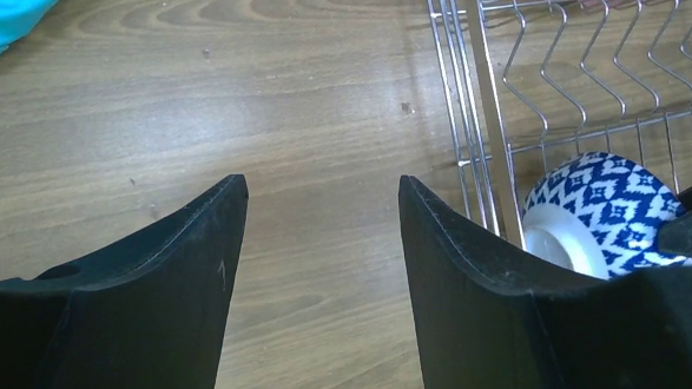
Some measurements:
1. Dragging the blue-patterned bowl at pixel 601,190 to the right in the image: toward the centre or away from the centre?
Away from the centre
2. Turn this picture through a full turn: is the blue-patterned bowl at pixel 601,190 then on the right or left of it?
Right
3. Which way should the dish rack at pixel 552,78 slide to reach the nearer side edge of the photo, right or left?
Right
